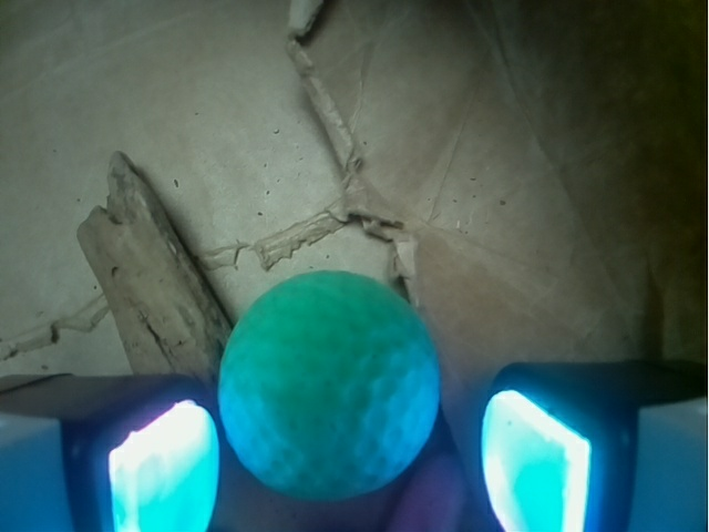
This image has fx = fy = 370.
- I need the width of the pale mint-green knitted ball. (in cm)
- approx. 3.7 centimetres
